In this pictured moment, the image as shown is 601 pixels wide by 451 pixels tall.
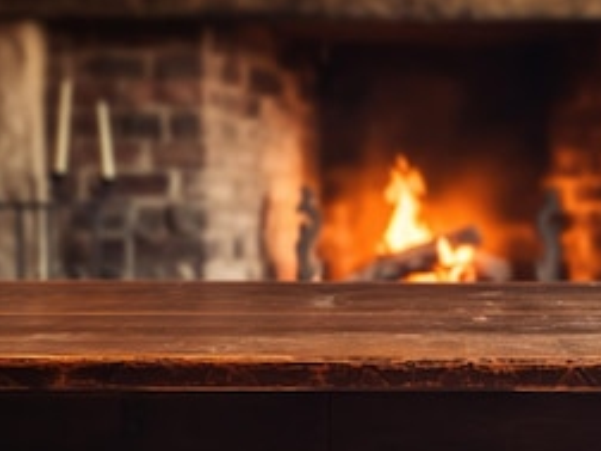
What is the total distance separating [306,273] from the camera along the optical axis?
14.1 ft

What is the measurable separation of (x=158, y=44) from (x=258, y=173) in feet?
1.94

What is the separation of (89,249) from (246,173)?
1.99 ft

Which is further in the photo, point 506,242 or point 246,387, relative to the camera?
point 506,242

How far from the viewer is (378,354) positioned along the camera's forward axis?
104 cm

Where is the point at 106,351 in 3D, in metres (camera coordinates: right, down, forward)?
(-0.17, 0.11, 1.08)

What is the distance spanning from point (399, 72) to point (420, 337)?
370 cm

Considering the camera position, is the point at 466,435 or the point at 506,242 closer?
the point at 466,435

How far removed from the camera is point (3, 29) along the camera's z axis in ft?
13.6

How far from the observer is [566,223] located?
4639 millimetres

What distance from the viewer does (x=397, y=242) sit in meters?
4.70

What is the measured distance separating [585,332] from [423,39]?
355 cm

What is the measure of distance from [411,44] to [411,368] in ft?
12.6

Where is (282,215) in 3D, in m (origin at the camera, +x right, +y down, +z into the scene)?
(-0.06, -0.04, 4.61)

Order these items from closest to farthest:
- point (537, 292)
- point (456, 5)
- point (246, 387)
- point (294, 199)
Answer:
1. point (246, 387)
2. point (537, 292)
3. point (456, 5)
4. point (294, 199)

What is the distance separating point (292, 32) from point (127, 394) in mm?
3309

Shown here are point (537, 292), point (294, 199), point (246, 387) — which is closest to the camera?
point (246, 387)

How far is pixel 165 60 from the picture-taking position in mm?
4196

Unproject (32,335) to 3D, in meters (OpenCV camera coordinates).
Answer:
(-0.26, 0.11, 1.22)

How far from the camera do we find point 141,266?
4230mm

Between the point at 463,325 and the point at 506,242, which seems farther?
the point at 506,242

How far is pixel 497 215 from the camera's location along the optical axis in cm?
476

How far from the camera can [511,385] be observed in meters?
1.00
